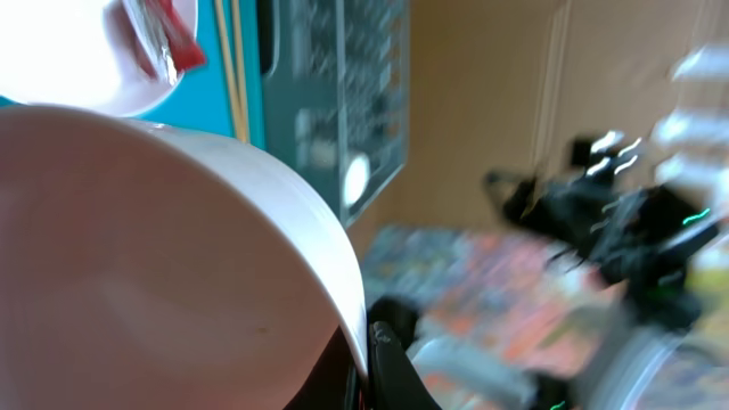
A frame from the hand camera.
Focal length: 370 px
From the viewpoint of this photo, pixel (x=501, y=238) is 103.0cm away.
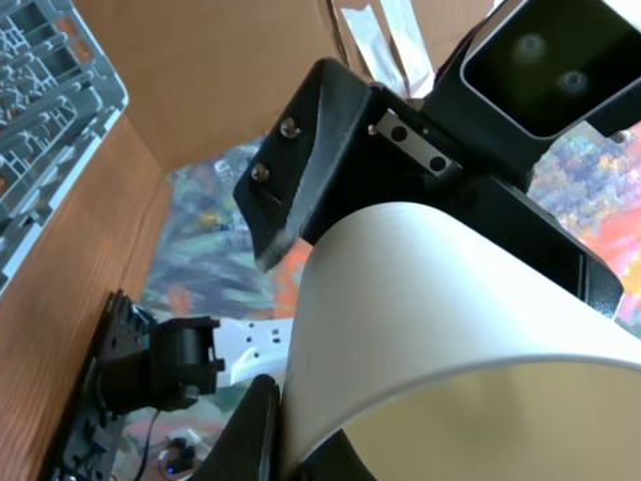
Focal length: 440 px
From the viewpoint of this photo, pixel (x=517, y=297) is 7.4cm away.
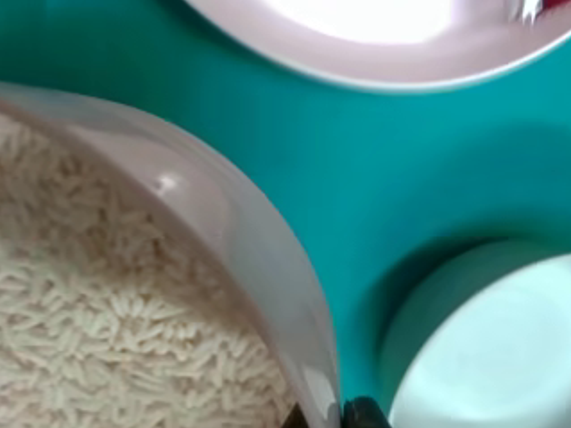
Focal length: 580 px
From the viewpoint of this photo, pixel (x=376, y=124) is 19.8cm away.
